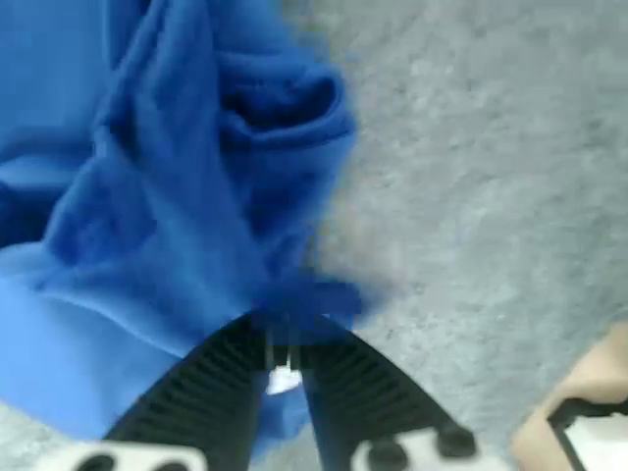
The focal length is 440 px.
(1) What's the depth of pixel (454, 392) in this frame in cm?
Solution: 18.7 centimeters
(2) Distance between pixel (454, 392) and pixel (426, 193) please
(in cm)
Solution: 8.8 centimeters
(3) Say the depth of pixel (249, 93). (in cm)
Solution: 12.0 centimeters
